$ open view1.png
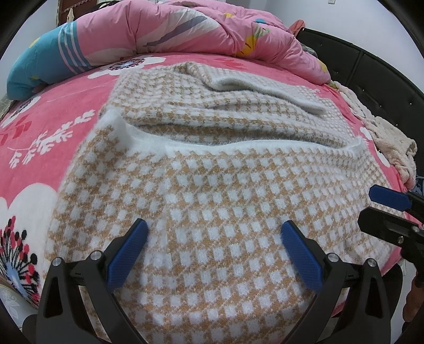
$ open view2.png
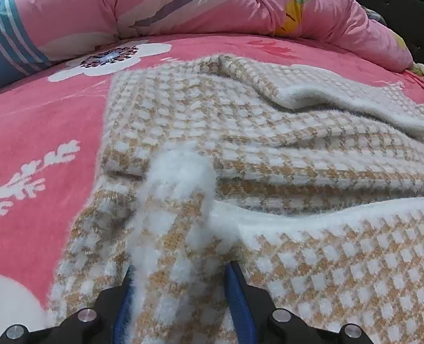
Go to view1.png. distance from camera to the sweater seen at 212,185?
Approximately 11.6 centimeters.
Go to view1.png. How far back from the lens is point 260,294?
Approximately 7.8 centimeters.
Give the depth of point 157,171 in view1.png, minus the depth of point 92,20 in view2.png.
-31.9 centimeters.
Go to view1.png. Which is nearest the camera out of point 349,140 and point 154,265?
Point 154,265.
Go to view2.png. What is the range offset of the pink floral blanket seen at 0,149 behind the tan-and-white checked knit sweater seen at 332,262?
Approximately 9.4 centimeters.
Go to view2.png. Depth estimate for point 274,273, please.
Approximately 10.1 centimeters.
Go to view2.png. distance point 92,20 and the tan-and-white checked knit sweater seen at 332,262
Approximately 60.6 centimeters.
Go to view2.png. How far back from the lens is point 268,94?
Approximately 20.1 centimeters.
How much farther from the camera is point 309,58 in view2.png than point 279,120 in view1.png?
30.8 centimeters.
